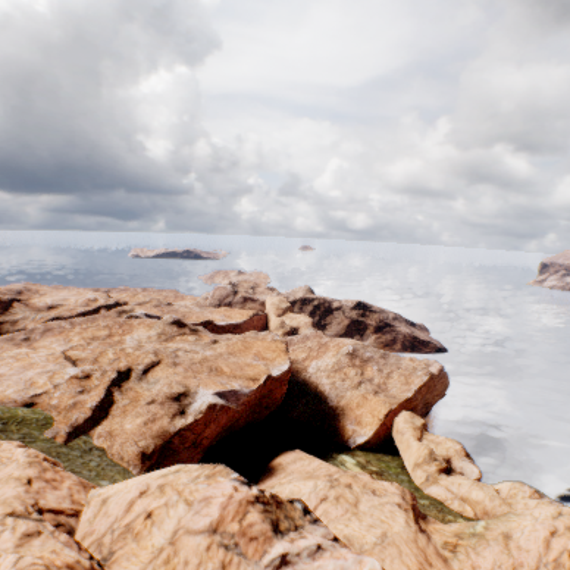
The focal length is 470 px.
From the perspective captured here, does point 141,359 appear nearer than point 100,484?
No

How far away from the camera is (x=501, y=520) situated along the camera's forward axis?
30.9 m

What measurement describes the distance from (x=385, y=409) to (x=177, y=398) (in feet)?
89.7

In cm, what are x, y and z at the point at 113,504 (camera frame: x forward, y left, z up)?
(2444, 942, -1222)

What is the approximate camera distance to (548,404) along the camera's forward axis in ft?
242

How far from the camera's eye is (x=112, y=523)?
23123 mm

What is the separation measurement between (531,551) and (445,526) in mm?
6094

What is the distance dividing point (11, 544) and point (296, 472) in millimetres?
23263

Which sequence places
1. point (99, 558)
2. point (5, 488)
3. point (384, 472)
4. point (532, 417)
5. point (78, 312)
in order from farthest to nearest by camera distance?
point (78, 312) > point (532, 417) > point (384, 472) > point (5, 488) > point (99, 558)

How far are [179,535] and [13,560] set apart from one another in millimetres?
7179

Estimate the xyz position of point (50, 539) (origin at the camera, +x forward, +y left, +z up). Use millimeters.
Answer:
(20102, 10724, -11754)

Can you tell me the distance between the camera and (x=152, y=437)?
121 ft

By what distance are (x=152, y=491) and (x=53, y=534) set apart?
504 centimetres

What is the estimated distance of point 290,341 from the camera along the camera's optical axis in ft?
258

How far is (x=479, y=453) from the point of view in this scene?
5650 cm

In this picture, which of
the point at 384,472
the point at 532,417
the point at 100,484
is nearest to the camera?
the point at 100,484

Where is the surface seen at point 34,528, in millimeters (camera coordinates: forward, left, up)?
(20457, 11613, -11370)

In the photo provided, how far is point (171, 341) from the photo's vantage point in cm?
6512

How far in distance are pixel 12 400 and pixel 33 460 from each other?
15428 millimetres

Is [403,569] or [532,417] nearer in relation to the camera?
[403,569]

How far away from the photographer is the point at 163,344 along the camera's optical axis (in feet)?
209

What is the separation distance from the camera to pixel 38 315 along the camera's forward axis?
76.2 m

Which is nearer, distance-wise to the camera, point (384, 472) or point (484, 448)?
point (384, 472)
